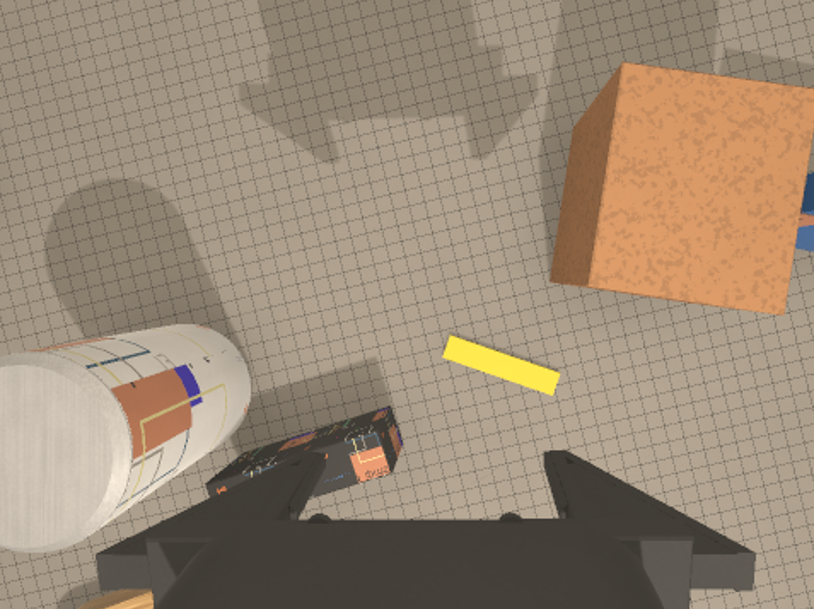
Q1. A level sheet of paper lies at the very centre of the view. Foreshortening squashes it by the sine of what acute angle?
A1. 82°

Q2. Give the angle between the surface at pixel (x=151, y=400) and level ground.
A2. 90°

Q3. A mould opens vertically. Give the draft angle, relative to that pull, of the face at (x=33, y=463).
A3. 90°

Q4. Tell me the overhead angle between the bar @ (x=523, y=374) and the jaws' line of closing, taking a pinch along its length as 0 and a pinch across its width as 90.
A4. 20°

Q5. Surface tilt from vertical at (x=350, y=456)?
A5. 90°

